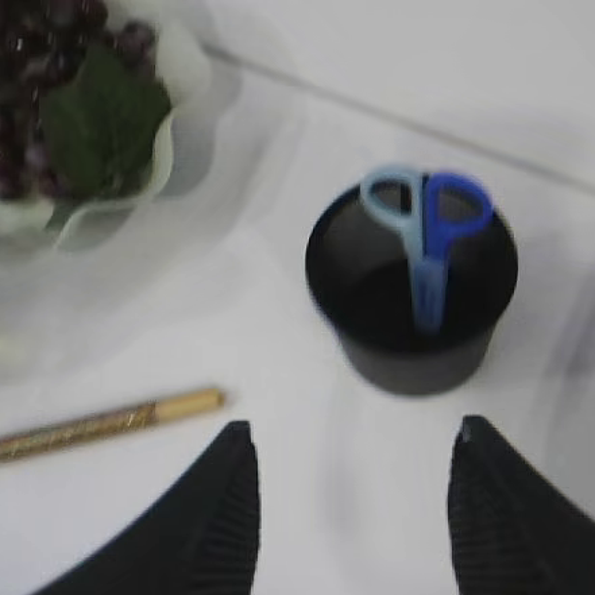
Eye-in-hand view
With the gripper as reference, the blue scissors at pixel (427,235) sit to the right.
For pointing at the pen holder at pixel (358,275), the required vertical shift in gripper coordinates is down.
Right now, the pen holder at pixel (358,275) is 8.9 inches from the gripper tips.
